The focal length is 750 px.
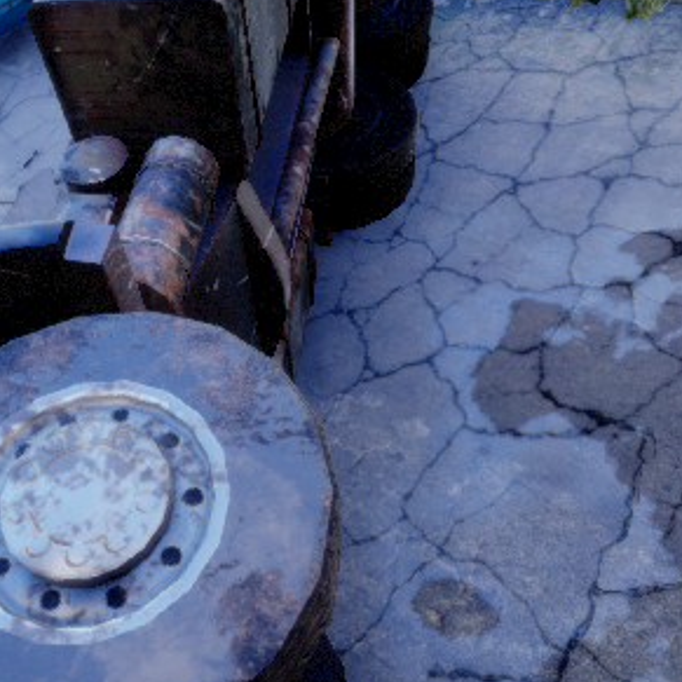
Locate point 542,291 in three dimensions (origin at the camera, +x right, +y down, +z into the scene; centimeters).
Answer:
(133, -30, 550)

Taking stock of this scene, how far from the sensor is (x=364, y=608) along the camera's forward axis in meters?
4.29

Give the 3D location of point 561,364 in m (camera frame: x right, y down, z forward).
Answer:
(1.36, 0.19, 5.10)

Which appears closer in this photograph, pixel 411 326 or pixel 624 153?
pixel 411 326

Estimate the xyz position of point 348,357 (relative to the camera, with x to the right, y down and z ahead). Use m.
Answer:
(0.01, 0.14, 5.47)

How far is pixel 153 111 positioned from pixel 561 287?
10.7 feet

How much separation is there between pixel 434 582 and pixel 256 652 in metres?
2.92

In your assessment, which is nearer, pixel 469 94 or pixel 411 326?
pixel 411 326

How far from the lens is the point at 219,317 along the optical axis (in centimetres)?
358

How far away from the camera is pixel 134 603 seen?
169 centimetres

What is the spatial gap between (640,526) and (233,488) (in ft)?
10.3

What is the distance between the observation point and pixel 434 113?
696 cm

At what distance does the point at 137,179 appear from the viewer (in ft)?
10.4

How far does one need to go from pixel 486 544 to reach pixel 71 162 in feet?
10.0

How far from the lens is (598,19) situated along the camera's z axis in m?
7.25

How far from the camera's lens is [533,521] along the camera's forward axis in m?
4.46

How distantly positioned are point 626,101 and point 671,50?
26.2 inches

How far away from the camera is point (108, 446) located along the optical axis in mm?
1867

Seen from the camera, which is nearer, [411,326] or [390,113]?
[411,326]

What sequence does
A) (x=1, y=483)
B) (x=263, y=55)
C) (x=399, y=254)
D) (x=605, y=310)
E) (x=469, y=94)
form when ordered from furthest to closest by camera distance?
(x=469, y=94) > (x=399, y=254) > (x=605, y=310) > (x=263, y=55) > (x=1, y=483)

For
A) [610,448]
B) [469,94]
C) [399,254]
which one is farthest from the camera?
[469,94]

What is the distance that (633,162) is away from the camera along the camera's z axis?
6.09 meters

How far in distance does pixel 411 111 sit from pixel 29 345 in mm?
4539
